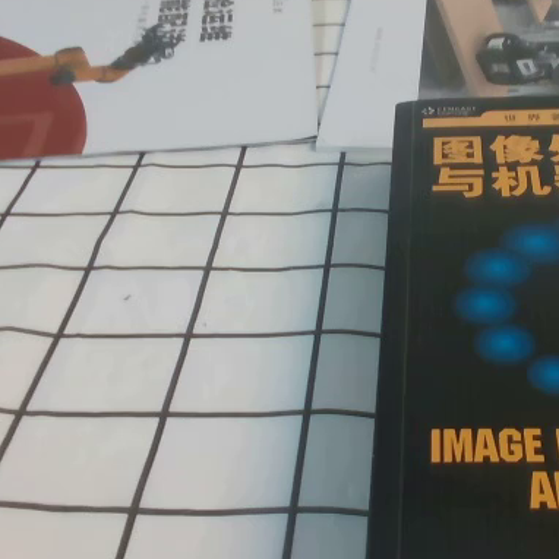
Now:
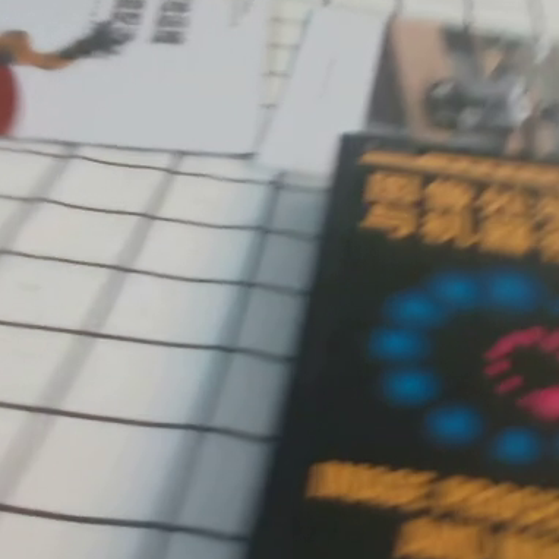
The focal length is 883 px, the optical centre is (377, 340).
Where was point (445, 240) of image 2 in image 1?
[518, 195]
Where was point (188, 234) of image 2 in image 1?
[264, 226]
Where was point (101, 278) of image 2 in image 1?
[189, 280]
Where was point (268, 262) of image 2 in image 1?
[344, 242]
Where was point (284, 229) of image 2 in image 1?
[354, 207]
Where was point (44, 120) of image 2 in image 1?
[110, 133]
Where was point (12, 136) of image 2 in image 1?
[84, 153]
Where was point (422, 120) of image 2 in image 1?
[476, 78]
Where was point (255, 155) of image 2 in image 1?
[316, 138]
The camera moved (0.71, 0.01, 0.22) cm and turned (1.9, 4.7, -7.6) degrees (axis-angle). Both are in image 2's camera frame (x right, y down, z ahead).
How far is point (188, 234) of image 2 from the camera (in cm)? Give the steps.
Same point in image 1: (264, 226)
Lens distortion: small
Without the rotation = (264, 226) rotated by (-1.9, -4.7, 7.6) degrees = (205, 235)
Disparity in x = 205 − 188 = 17 px
Pixels from centre = 205 − 377 = -172 px
Depth = (focal length × move right − pixels from centre × move ahead) / disparity = (883 × 0.71 − (-172) × 0.22) / 17 = (626.93 − (-37.84)) / 17 = 664.77 / 17 = 39.1 cm
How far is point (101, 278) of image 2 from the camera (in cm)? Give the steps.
Same point in image 1: (189, 280)
Lens distortion: small
Without the rotation = (189, 280) rotated by (-1.9, -4.7, 7.6) degrees = (120, 279)
Disparity in x = 120 − 101 = 19 px
Pixels from centre = 120 − 377 = -257 px
Depth = (focal length × move right − pixels from centre × move ahead) / disparity = (883 × 0.71 − (-257) × 0.22) / 19 = (626.93 − (-56.54)) / 19 = 683.47 / 19 = 36.0 cm
